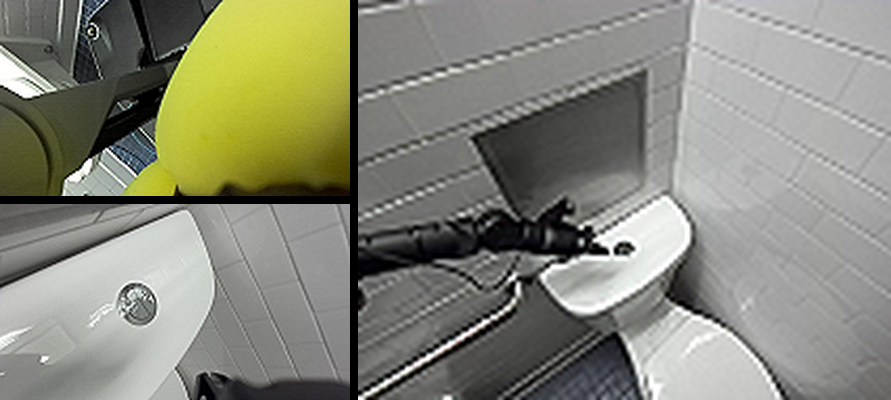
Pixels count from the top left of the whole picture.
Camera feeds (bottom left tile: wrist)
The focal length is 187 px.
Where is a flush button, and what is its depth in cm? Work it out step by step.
Location: (136, 303)
Endpoints: (117, 304), (157, 304)
Size in pixels = 157 − 117 = 40 px
True size ≈ 5.8 cm
Distance from the camera = focal length × true size / size in pixels = 187 × 5.8 / 40 = 27.1 cm
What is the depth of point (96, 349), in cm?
21.2
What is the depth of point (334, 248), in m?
0.31
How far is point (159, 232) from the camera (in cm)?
31.1
